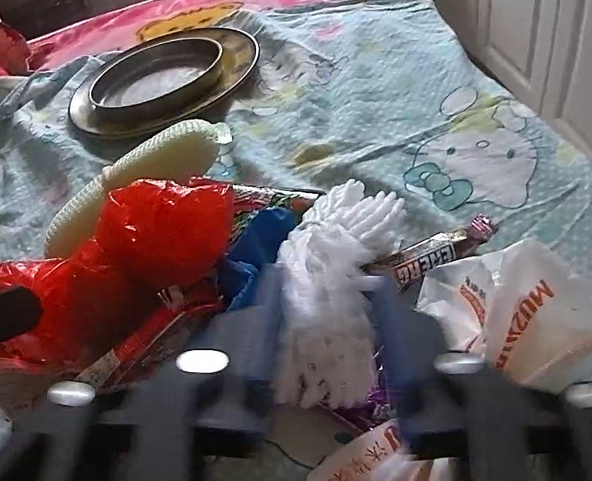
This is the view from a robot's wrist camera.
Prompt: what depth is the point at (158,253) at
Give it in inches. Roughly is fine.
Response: Approximately 6 in.

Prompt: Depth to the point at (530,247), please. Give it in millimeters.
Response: Approximately 153 mm.

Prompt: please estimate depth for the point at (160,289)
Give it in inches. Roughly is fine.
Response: Approximately 7 in.

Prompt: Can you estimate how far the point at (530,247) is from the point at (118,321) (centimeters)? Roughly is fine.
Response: Approximately 17 cm.

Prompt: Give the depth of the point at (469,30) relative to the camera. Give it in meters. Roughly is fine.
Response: Approximately 1.19 m.

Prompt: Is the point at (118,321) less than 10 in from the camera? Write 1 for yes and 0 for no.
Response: 1

